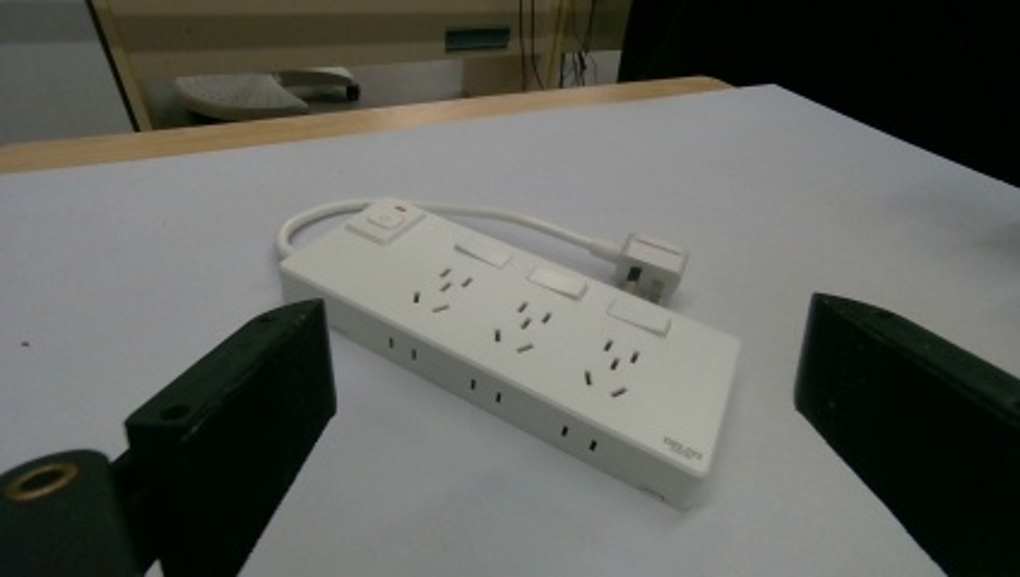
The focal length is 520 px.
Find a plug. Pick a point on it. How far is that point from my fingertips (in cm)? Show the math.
Where the fingertips would meet: at (555, 323), depth ~ 11.4 cm
Plug: at (650, 258), depth ~ 28.2 cm
Forward = object depth - fingertip depth = 28.2 - 11.4 = 16.8 cm
Right of the fingertips ~ 6.6 cm
Down from the fingertips ~ -2.4 cm
Straight-line distance = sqrt(forward**2 + right**2 + down**2) = sqrt(16.8**2 + 6.6**2 + (-2.4)**2) = 18.2 cm
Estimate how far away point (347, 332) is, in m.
0.253
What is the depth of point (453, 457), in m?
0.211
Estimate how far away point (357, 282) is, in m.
0.250
